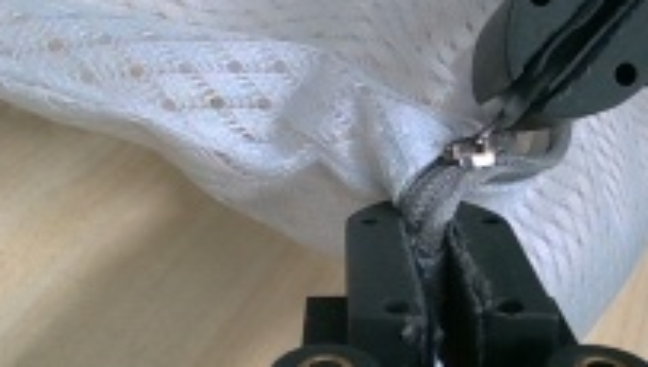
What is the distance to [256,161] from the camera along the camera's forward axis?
0.111 meters

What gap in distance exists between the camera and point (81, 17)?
0.116 meters

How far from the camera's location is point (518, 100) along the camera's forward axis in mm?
86

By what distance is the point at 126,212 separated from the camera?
142 millimetres

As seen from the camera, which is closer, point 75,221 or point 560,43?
point 560,43

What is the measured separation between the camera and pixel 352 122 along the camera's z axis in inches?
4.28

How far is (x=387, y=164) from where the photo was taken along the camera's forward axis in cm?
10.3

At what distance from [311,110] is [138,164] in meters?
0.051

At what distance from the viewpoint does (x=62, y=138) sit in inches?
5.58

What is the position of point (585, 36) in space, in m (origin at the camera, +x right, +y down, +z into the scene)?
(0.032, -0.018, 0.083)

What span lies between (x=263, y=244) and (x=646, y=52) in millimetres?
94

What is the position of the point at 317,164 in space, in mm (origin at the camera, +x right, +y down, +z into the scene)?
(-1, -3, 110)

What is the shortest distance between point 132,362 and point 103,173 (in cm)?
3.8

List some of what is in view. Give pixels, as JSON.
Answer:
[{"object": "white mesh bag", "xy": [212, 11]}]

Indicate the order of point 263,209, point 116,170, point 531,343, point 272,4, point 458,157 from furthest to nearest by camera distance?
point 272,4 > point 116,170 > point 263,209 > point 458,157 > point 531,343

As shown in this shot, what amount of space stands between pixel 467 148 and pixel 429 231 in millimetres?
14

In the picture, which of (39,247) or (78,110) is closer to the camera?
(78,110)

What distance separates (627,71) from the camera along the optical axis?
8.2 centimetres
